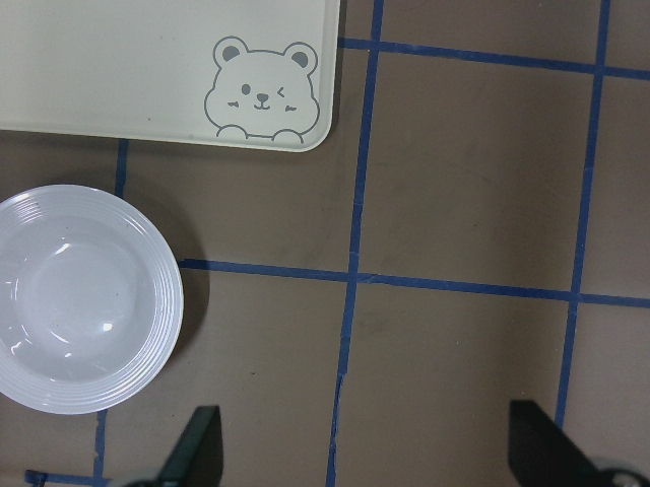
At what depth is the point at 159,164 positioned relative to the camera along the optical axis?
48.1 cm

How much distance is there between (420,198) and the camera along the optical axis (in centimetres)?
49.2

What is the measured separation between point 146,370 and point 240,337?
0.313 ft

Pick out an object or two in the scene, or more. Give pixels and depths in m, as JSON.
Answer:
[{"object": "plate", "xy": [82, 298], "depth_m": 0.480}]

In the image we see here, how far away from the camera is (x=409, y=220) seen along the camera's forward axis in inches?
19.38

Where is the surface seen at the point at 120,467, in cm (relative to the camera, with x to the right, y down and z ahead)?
(-21.8, 23.6, 49.7)

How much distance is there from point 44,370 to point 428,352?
0.389m

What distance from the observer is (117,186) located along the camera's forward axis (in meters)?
0.481

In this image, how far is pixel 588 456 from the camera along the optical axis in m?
0.511

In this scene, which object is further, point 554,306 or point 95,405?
point 554,306

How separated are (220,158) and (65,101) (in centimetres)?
16.4

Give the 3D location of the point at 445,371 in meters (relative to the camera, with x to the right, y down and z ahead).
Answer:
(0.125, 0.136, 0.502)

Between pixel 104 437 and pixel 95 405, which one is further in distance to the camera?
pixel 104 437

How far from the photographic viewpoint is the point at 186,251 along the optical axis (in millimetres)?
487

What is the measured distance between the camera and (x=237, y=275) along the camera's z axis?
0.490m

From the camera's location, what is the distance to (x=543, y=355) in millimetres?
504

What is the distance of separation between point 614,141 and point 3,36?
634 millimetres
